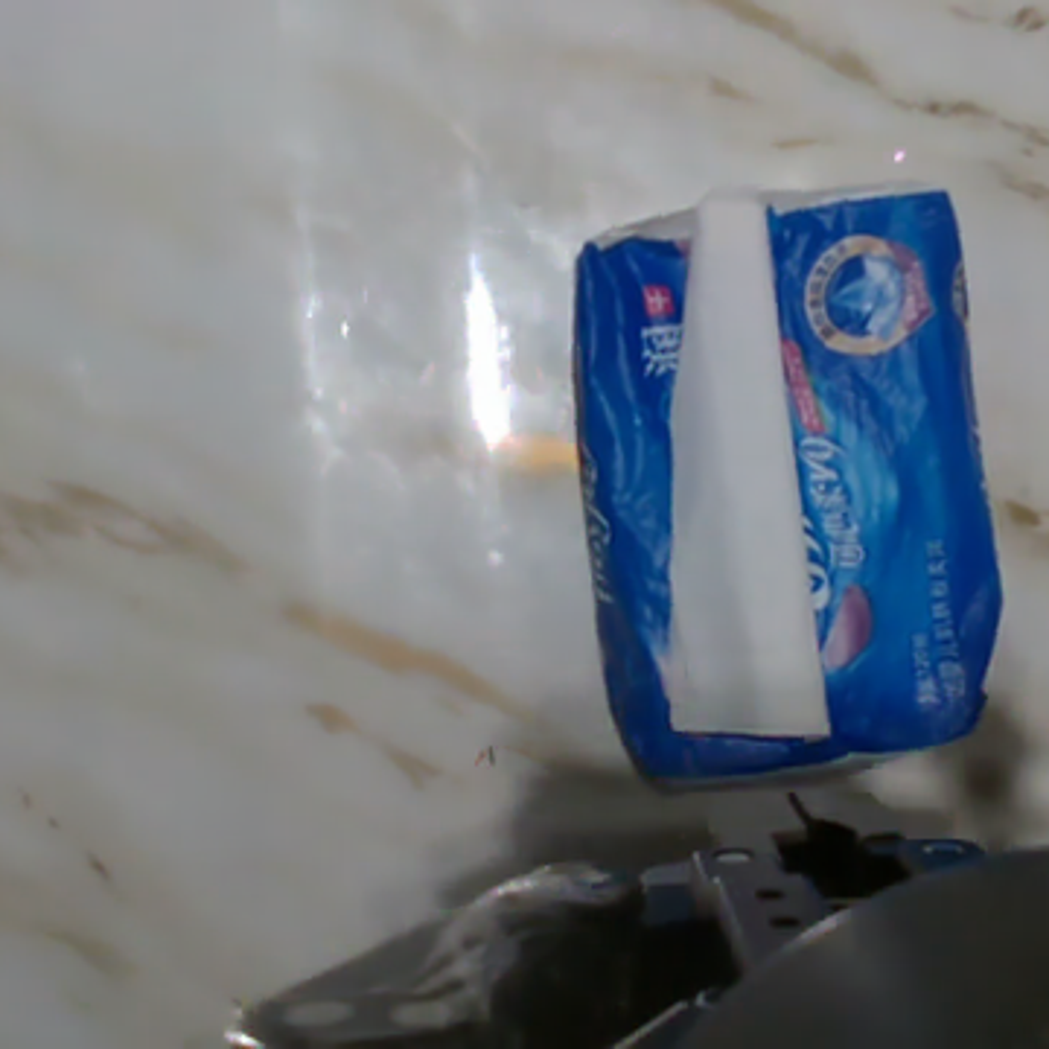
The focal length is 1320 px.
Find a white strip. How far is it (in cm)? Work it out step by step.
Location: (741, 671)
Edge pixels: (691, 243), (750, 732)
Apparent span = √((750 − 691)² + (732 − 243)²) = 493 px
Actual span ≈ 12.5 cm
Depth = focal length × actual span / apparent span = 1320 × 12.5 / 493 = 33.5 cm
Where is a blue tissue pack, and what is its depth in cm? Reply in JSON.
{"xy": [872, 351], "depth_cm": 33.6}
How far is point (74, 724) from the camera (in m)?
0.370
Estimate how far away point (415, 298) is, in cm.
37.5
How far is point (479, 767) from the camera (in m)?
0.375
